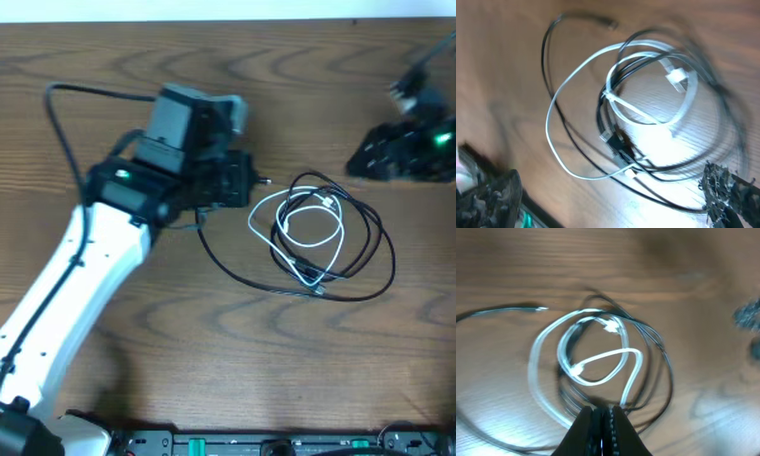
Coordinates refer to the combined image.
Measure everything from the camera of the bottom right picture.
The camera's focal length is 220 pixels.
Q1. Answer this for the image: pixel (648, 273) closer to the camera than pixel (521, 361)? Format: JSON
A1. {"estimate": false}

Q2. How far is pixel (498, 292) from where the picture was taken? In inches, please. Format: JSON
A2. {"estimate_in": 10.1}

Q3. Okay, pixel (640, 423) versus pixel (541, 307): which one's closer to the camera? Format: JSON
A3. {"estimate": "pixel (541, 307)"}

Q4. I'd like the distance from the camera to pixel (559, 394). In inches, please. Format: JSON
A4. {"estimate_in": 11.3}

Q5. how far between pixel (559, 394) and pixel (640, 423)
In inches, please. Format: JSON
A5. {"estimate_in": 5.7}

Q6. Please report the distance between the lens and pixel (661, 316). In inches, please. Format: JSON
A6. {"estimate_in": 15.1}

